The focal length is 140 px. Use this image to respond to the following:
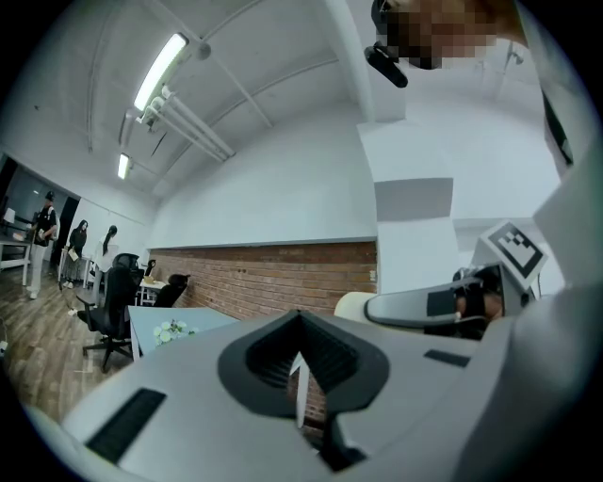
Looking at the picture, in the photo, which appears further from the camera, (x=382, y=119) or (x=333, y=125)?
(x=333, y=125)

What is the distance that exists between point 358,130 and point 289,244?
905 millimetres

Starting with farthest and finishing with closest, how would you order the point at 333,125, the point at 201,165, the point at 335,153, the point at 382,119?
the point at 201,165, the point at 333,125, the point at 335,153, the point at 382,119

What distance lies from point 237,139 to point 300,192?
1741mm

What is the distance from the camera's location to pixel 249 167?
1486 millimetres

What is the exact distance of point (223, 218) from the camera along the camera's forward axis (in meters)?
1.381

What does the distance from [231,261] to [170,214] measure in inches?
100.64

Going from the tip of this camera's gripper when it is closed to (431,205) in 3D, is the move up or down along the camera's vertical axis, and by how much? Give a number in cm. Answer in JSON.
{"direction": "up", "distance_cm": 22.9}

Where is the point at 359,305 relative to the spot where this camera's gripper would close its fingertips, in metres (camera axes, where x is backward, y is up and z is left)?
(-0.018, -0.012, -0.050)

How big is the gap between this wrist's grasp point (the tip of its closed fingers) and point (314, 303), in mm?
885

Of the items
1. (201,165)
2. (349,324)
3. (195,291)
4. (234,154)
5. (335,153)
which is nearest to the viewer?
(349,324)

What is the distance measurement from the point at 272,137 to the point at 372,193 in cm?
142.1

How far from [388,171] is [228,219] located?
4.537ft

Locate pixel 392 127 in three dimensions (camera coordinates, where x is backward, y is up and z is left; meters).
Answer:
(-0.652, 0.694, -0.563)

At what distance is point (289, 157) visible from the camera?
1.239 meters

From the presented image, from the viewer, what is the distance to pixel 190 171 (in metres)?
2.445

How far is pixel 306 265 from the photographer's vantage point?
100.8cm

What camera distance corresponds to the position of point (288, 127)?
1451 mm

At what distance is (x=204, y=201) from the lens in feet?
5.641

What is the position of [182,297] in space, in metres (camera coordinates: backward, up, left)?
(-1.611, -0.842, 1.708)

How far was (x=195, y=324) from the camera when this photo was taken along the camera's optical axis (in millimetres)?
798

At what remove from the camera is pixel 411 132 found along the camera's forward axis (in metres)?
0.594

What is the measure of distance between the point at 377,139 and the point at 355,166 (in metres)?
0.269

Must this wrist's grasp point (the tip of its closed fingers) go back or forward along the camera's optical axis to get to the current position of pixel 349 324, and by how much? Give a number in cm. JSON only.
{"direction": "back", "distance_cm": 2.8}

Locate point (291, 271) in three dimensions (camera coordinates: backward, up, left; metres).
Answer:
(-1.046, -0.240, 0.071)

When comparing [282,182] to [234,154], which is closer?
[282,182]

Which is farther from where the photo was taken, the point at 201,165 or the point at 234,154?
the point at 201,165
